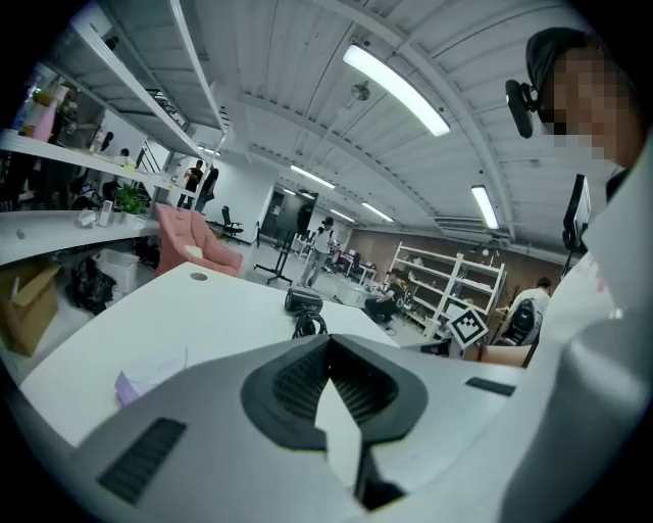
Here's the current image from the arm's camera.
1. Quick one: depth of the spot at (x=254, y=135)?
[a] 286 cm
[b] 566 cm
[a]
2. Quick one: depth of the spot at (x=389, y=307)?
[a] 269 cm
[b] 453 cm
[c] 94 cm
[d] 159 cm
[a]
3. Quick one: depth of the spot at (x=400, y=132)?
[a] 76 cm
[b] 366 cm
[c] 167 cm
[c]
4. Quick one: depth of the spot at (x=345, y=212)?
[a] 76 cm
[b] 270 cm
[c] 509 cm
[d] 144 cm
[c]
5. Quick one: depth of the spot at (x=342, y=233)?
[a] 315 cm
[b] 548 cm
[b]
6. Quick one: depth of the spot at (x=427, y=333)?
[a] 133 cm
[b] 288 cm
[b]
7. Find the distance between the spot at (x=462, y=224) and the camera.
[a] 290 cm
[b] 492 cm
[a]
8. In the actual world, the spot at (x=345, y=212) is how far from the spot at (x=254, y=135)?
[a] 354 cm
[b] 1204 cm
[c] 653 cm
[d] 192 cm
[a]
